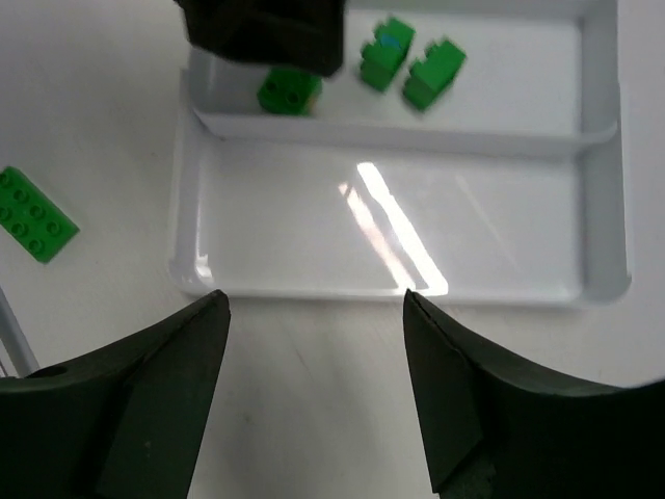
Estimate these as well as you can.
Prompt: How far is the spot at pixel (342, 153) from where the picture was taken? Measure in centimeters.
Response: 27.8 cm

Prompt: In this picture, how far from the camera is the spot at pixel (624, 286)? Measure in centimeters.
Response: 23.3 cm

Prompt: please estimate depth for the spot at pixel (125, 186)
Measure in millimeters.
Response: 280 mm

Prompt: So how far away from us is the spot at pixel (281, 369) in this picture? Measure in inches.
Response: 10.6 in

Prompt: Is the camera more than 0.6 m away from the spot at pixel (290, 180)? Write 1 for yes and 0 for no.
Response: 0

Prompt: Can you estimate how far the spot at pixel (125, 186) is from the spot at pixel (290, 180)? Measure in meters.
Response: 0.115 m

